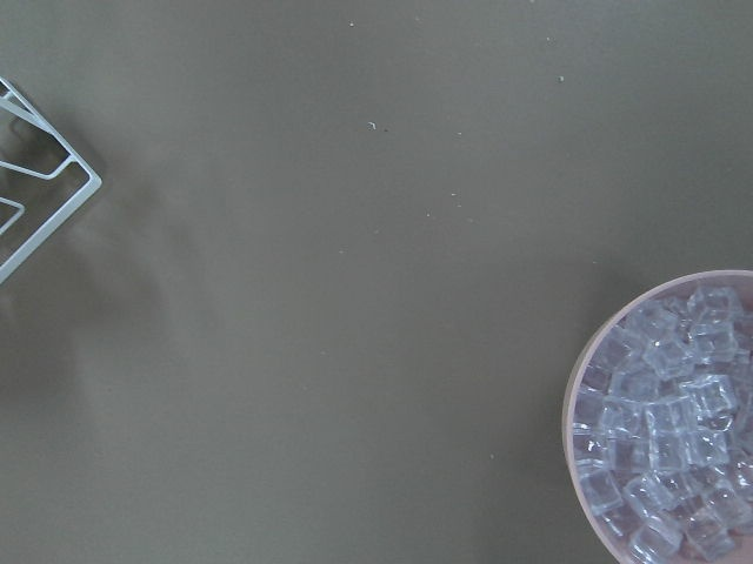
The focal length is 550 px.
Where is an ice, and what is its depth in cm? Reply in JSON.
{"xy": [600, 487], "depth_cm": 34.0}
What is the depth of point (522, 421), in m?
0.416
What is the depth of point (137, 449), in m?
0.427
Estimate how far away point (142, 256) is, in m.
0.438
